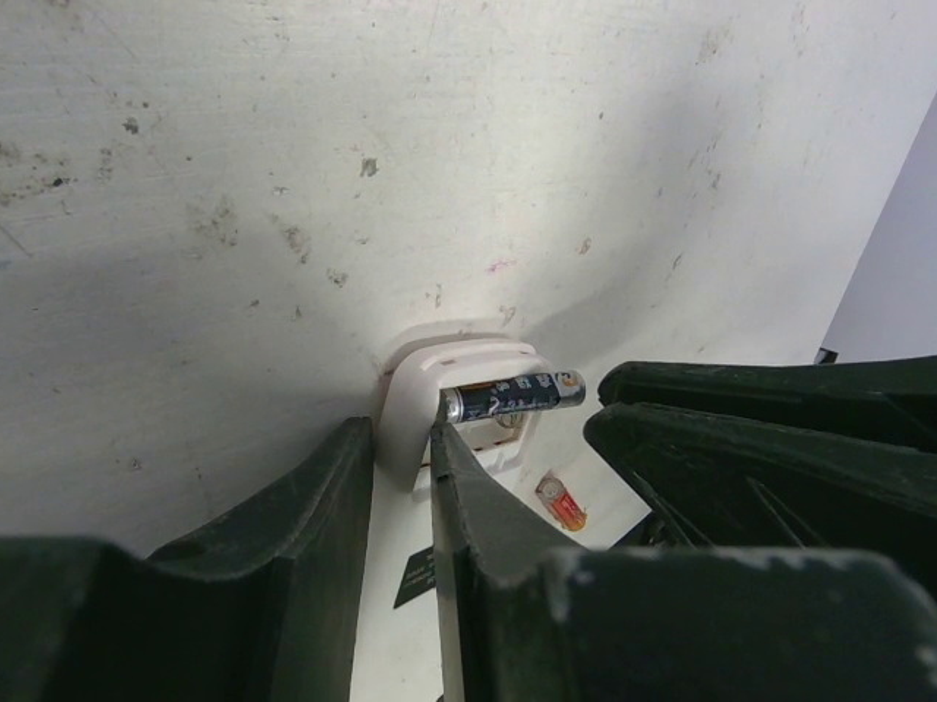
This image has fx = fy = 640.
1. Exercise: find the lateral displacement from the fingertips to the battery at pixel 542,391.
Right: 0.037 metres.
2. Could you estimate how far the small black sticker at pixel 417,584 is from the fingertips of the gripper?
0.080 metres.
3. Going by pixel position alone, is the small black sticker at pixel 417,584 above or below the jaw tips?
Below.
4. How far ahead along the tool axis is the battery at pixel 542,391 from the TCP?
0.017 metres.
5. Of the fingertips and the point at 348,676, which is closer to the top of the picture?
The fingertips.
